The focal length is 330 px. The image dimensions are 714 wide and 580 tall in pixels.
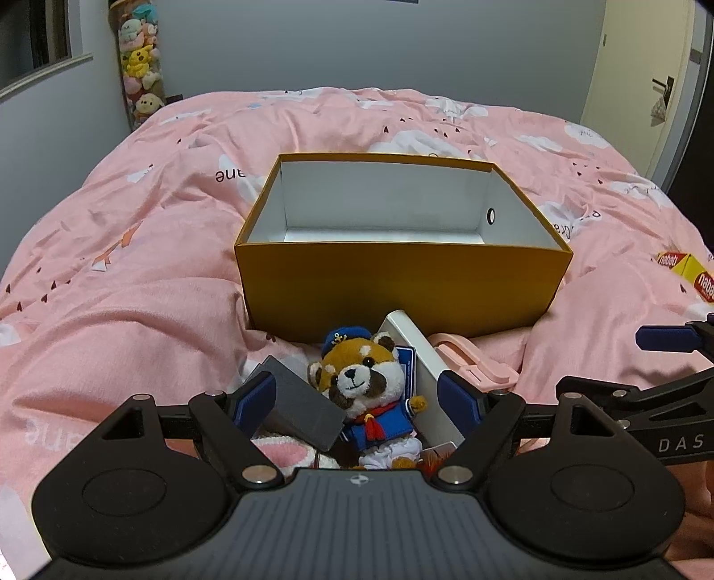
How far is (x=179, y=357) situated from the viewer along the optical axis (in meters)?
0.228

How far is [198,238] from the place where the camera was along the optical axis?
336mm

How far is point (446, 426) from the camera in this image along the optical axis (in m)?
0.228

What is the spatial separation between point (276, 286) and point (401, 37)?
2081 millimetres

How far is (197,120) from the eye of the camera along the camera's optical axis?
2.405 ft

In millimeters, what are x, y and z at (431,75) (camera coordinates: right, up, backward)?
(475, 1438, -1764)

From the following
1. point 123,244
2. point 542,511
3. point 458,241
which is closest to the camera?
point 542,511

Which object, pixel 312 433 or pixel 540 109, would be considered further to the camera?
pixel 540 109

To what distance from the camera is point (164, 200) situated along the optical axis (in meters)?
0.432

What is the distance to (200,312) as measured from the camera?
9.80 inches

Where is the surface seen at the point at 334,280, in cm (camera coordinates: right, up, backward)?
(-2.0, 1.4, -27.8)

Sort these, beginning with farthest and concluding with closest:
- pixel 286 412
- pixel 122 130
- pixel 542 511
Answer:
1. pixel 122 130
2. pixel 286 412
3. pixel 542 511

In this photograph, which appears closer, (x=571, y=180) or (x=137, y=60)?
(x=571, y=180)

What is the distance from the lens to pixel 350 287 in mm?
283

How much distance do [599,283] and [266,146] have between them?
20.94 inches

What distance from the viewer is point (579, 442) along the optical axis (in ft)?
0.200

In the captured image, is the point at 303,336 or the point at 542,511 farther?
the point at 303,336

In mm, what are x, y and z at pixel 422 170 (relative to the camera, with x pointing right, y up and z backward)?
(88, 174, -424)

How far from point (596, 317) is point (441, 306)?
158 mm

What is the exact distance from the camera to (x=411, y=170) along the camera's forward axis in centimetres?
42.5

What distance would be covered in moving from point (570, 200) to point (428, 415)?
1.664 ft

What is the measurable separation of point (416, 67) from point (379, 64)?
239 millimetres

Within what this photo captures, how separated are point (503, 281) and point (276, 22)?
6.824 feet
